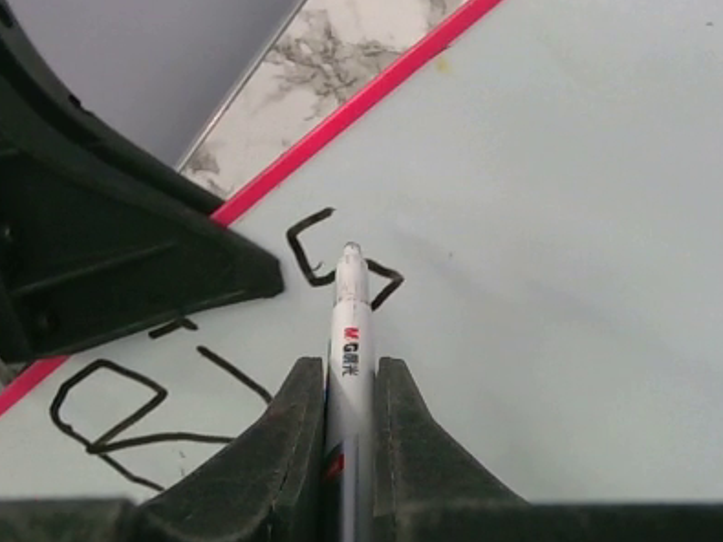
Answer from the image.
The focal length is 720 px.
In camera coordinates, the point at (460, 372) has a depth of 24.8 cm.
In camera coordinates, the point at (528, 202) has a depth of 22.9 cm.
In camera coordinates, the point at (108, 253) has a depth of 21.5 cm.
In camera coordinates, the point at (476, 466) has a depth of 9.0 cm.
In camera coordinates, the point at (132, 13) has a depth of 59.0 cm.
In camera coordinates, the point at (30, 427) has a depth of 25.2 cm.
